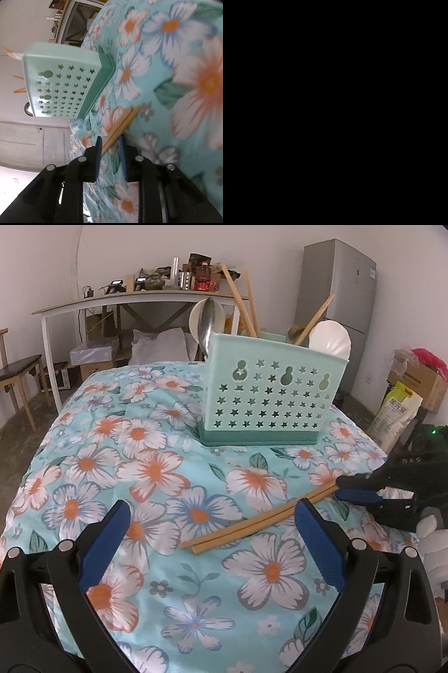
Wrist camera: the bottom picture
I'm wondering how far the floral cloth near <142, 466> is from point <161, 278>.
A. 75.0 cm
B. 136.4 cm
B

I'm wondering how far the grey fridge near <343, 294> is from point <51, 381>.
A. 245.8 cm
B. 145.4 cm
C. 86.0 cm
A

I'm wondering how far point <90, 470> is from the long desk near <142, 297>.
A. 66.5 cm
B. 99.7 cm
B

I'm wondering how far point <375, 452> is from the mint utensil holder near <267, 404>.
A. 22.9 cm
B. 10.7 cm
A

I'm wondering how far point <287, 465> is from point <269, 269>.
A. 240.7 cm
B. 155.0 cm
A

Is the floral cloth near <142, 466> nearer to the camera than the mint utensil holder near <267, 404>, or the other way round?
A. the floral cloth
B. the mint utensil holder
A

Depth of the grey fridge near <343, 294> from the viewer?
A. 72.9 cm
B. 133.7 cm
B

